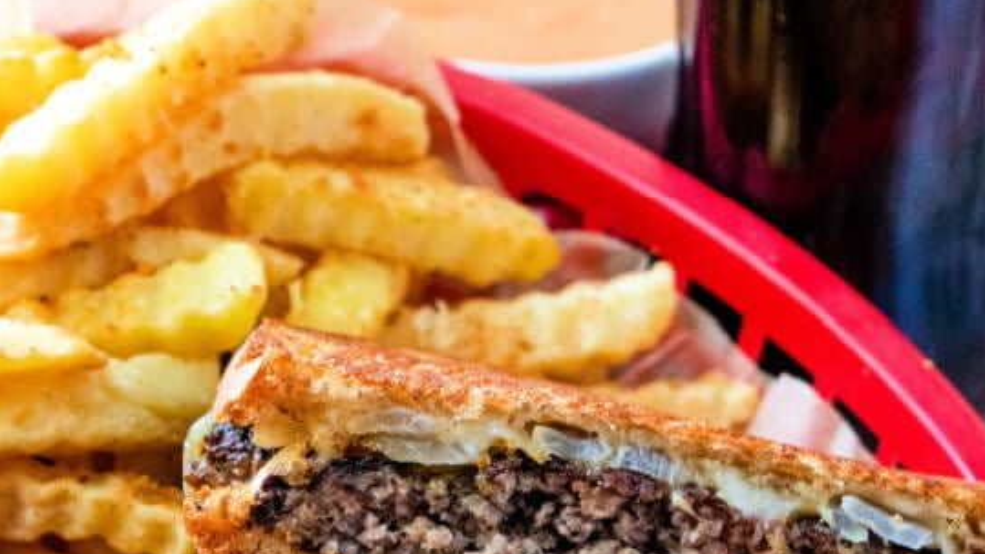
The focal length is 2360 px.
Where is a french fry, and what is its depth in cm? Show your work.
Position in the image: (393, 220)
Endpoints: (225, 187), (558, 249)
Apparent size = √((558 - 225)² + (249 - 187)²) = 339 px
Physical size ≈ 5.8 cm
Depth = focal length × physical size / apparent size = 2360 × 5.8 / 339 = 40.4 cm
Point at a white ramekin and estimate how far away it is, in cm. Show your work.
Position in the image: (603, 88)
Endpoints: (454, 61), (673, 99)
Apparent size = √((673 - 454)² + (99 - 61)²) = 222 px
Physical size ≈ 4.7 cm
Depth = focal length × physical size / apparent size = 2360 × 4.7 / 222 = 50.0 cm
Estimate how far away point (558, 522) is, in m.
0.343
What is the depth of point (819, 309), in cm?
42.9
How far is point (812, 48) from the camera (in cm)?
42.6
